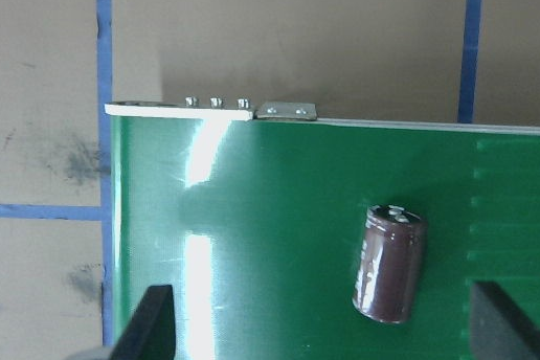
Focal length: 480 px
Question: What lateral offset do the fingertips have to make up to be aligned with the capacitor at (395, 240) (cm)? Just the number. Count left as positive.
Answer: -4.7

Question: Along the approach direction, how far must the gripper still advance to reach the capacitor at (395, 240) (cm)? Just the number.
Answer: 8.8

